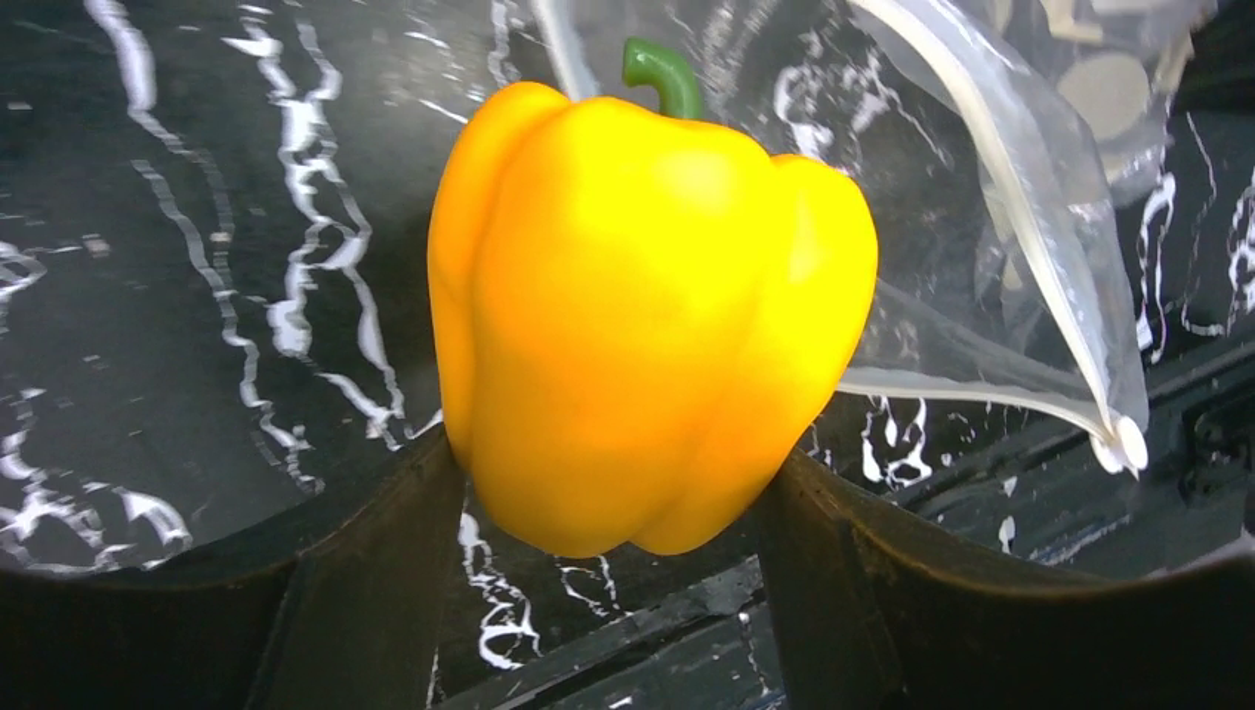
### More than 30 mm wide: is that true of the yellow pepper located at (651,255)? Answer yes or no.
Yes

